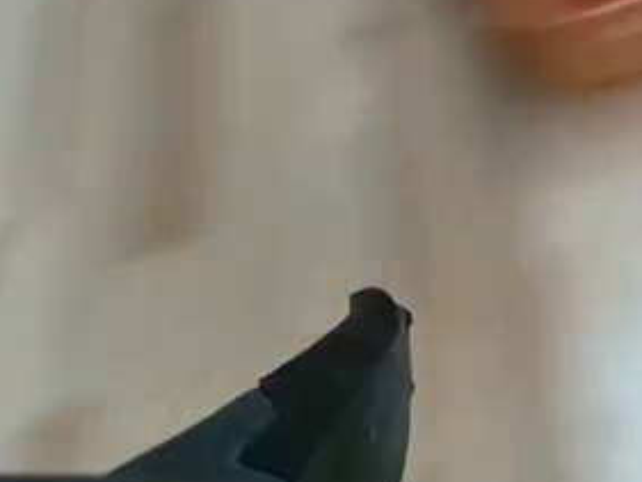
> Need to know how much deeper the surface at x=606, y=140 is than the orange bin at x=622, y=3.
0.062 m.
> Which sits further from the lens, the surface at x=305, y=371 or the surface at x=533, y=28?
The surface at x=533, y=28.
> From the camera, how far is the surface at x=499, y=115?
0.379 m.
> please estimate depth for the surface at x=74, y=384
0.390 m.
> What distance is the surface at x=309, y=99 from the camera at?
0.418 m.
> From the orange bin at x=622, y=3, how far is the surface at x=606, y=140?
0.082 m.
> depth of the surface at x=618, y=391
0.308 m.
